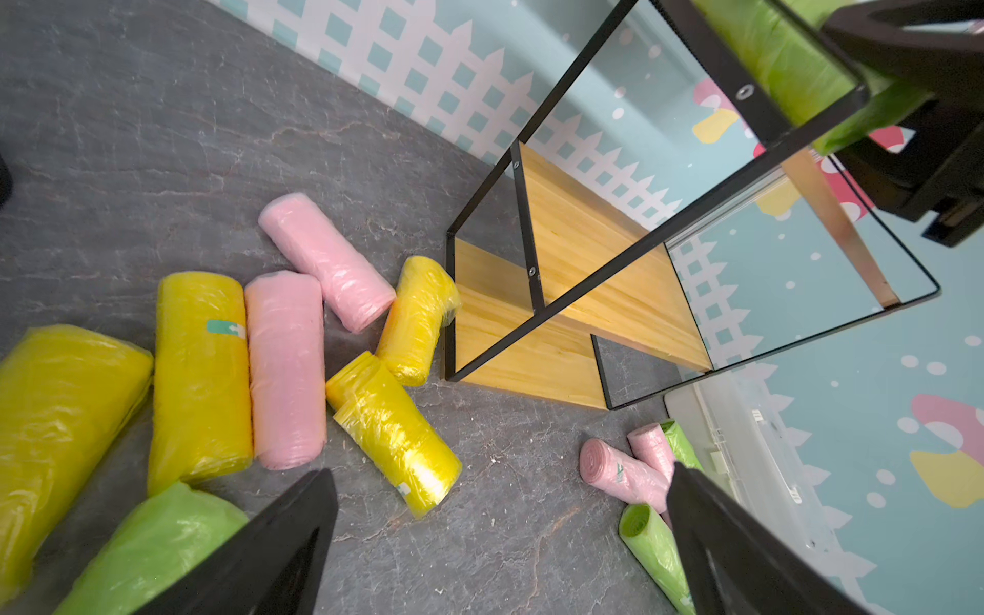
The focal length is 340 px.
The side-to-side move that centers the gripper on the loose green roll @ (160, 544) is 180 mm left.
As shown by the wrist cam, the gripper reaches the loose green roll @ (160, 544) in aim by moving down.
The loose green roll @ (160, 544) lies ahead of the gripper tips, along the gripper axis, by 46 mm.
